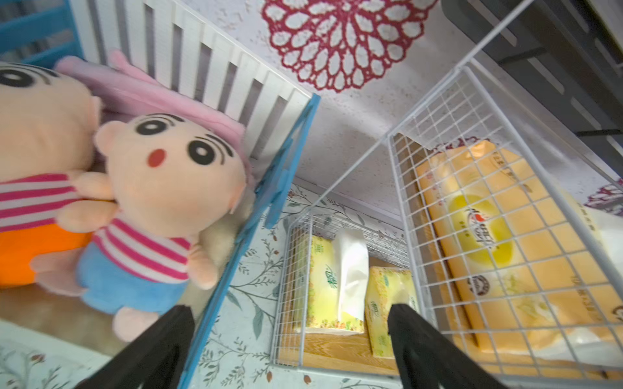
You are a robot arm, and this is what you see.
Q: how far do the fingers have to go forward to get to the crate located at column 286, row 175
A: 0.103 m
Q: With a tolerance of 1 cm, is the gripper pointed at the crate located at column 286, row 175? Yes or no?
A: No
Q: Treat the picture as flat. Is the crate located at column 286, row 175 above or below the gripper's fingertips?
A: Above
